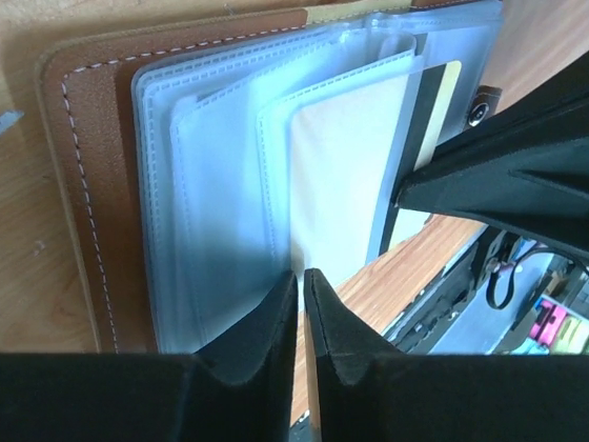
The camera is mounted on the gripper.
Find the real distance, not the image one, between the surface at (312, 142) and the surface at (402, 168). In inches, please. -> Roughly 1.8 inches
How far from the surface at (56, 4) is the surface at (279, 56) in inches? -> Roughly 1.8 inches
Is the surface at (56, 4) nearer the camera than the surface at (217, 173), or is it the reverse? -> The surface at (56, 4)
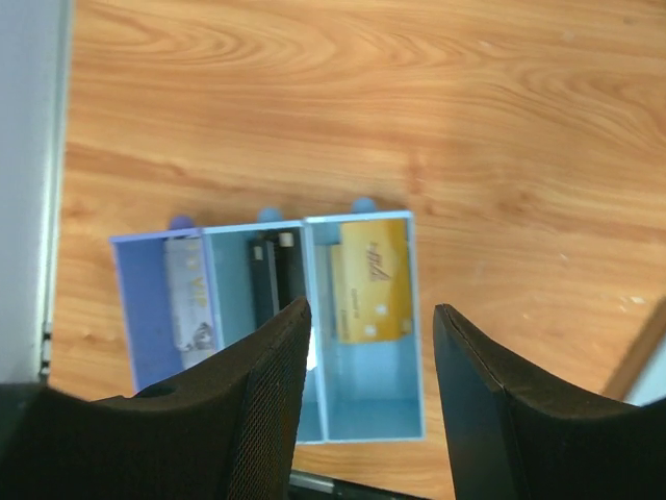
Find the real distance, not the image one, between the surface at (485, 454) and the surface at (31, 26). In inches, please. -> Roughly 20.1 inches
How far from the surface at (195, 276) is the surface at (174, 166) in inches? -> Roughly 4.0 inches
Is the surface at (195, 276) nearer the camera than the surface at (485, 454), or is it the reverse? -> The surface at (485, 454)
